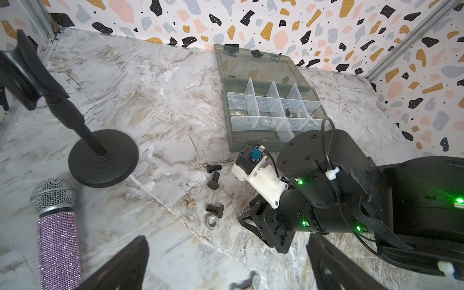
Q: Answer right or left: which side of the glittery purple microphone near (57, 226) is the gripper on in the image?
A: right
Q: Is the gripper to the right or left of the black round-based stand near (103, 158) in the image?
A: right
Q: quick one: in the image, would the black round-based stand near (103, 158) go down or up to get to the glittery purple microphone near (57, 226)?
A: down
